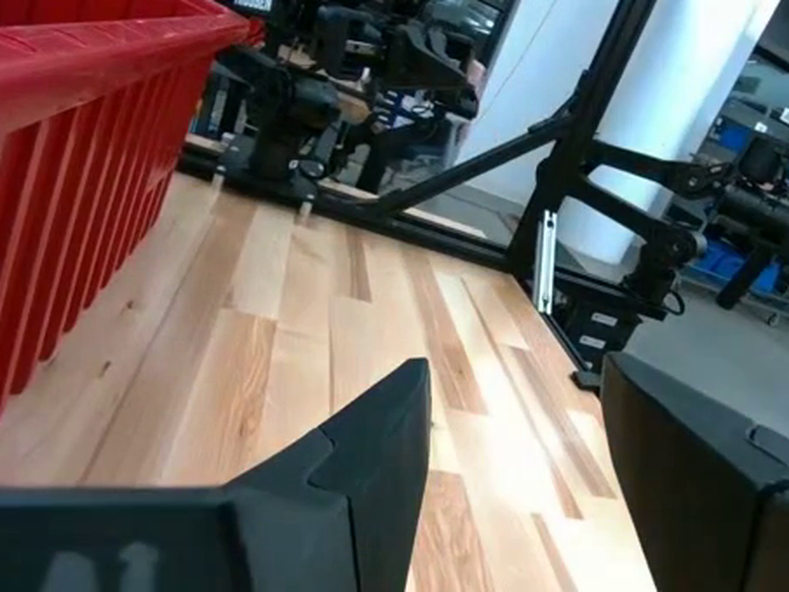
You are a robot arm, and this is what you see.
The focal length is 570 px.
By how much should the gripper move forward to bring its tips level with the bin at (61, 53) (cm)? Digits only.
8.1
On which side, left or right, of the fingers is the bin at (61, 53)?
left
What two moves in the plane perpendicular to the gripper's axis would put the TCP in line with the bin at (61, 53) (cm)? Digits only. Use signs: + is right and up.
(-13.1, 6.3)
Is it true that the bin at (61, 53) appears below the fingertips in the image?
no
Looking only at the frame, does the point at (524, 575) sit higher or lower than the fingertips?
lower
